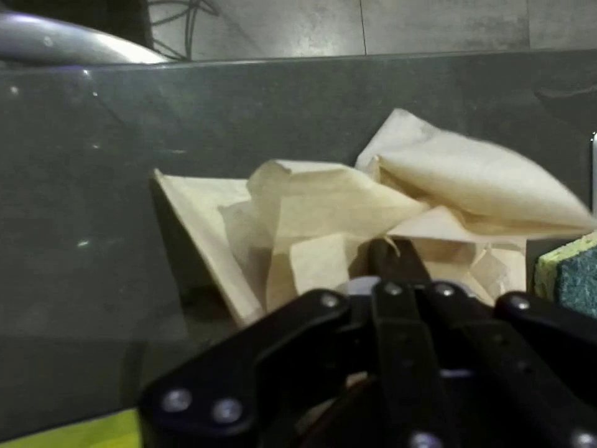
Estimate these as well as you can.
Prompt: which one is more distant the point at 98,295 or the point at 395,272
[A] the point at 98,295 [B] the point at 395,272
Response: [A]

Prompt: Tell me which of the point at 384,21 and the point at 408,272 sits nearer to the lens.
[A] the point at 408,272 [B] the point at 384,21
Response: [A]

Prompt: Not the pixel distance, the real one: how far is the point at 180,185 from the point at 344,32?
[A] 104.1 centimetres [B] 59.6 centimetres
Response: [A]

